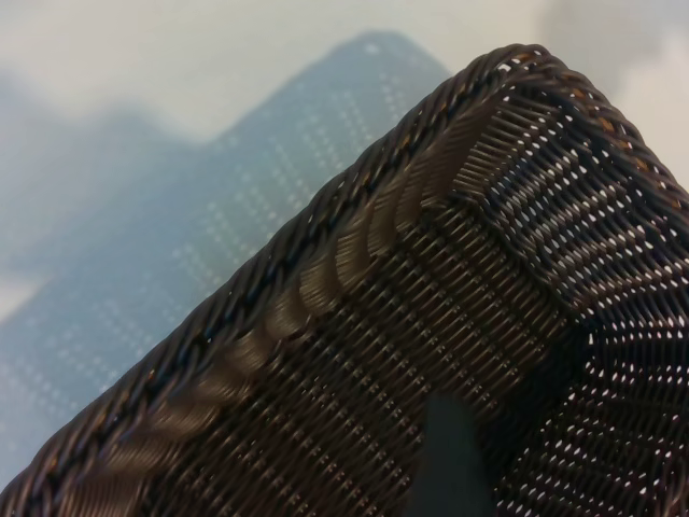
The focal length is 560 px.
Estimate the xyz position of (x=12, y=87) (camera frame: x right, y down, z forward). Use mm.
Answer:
(-120, -55, 199)

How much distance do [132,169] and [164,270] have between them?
0.039 meters

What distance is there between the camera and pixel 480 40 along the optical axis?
0.257 m

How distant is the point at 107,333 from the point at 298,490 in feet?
0.286

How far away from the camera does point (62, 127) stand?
0.201 m

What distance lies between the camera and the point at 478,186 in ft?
0.754

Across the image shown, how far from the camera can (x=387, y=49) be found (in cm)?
24.3

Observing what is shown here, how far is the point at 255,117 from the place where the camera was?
220 mm

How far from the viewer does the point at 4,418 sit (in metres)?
0.180

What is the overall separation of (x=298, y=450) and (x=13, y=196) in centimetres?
13.3

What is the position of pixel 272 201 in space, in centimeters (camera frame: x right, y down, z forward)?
(-3.1, -1.6, 21.7)

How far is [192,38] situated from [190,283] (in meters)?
0.096

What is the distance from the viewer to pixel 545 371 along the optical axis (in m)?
0.231

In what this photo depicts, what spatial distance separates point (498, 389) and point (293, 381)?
0.274 feet

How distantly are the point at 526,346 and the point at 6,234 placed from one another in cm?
19.9

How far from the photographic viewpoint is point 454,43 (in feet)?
0.829

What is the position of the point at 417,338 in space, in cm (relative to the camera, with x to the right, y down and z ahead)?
(2.6, 3.7, 22.1)

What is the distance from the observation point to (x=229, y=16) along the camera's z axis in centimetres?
22.5
